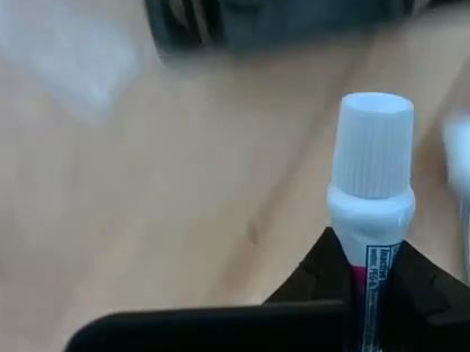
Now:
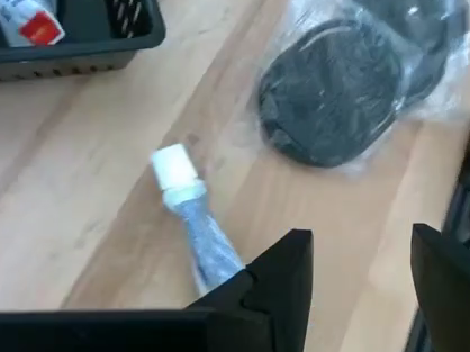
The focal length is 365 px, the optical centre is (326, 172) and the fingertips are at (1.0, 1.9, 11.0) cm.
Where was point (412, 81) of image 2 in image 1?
out of view
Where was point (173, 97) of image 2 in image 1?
[453, 55]
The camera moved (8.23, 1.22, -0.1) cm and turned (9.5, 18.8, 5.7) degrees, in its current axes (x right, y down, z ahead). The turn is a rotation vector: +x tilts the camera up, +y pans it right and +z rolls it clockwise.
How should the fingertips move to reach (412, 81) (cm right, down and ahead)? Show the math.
Same point in image 1: out of view, so can't triangulate
Depth by eye ≈ 25.7 cm
Right of the camera = (x - centre x) · depth / focal length = (412 - 326) · 25.7 / 365 = 6.1 cm
Down from the camera = (y - centre y) · depth / focal length = (81 - 172) · 25.7 / 365 = -6.4 cm
From the fingertips = (right, down, depth) - fingertips = (6.1, -6.4, 25.7) - (1.0, 1.9, 11.0) = (5.1, -8.3, 14.7) cm
Between the fingers? no
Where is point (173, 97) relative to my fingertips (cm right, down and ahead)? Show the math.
Same point in image 1: (453, 55)
Lens distortion: small
With the camera's turn undone = (453, 55) rotated by (-9.5, -18.8, -5.7) degrees = (318, 118)
Disparity in x = 318 - 173 = 145 px
Pixels from centre = 318 - 326 = -8 px
Depth = (focal length · move right - pixels from centre · move ahead) / disparity = (365 · 8.23 - (-8) · (-0.1)) / 145 = (3003.95 - 0.8) / 145 = 3003.15 / 145 = 20.7 cm
Right of the camera = (x - centre x) · depth / focal length = (173 - 326) · 20.7 / 365 = -8.7 cm
Down from the camera = (y - centre y) · depth / focal length = (97 - 172) · 20.7 / 365 = -4.3 cm
From the fingertips = (right, down, depth) - fingertips = (-8.7, -4.3, 20.7) - (1.0, 1.9, 11.0) = (-9.7, -6.2, 9.7) cm
Between the fingers? no
